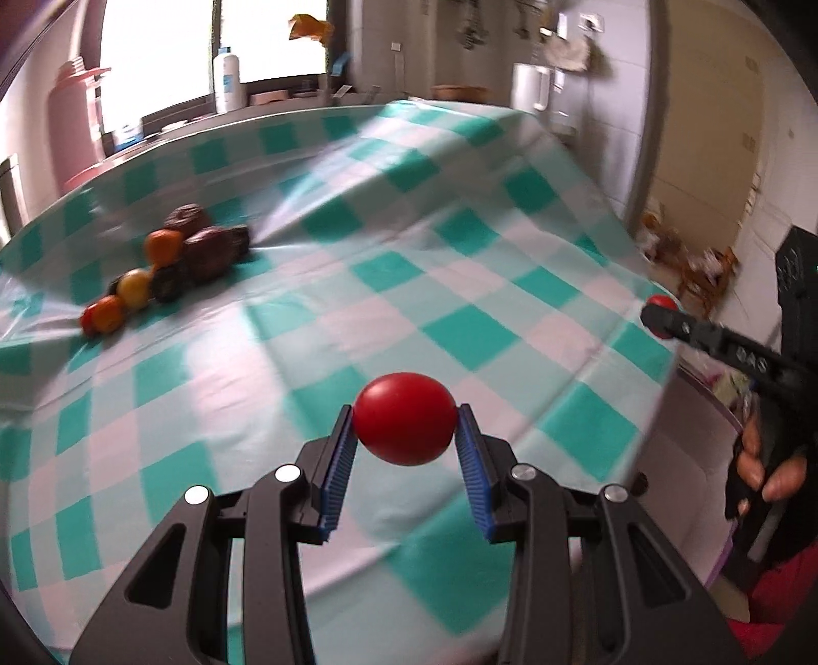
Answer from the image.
Can I get the width of the cherry tomato at column 404, row 414, in inches? Answer: 1.4 inches
Of the teal-and-white checked plastic cloth and the cherry tomato at column 404, row 414, which lies nearer to the camera? Answer: the cherry tomato
What's the 3D distance the teal-and-white checked plastic cloth at column 441, row 241 to the cherry tomato at column 404, row 414, in inches? Answer: 10.8 inches
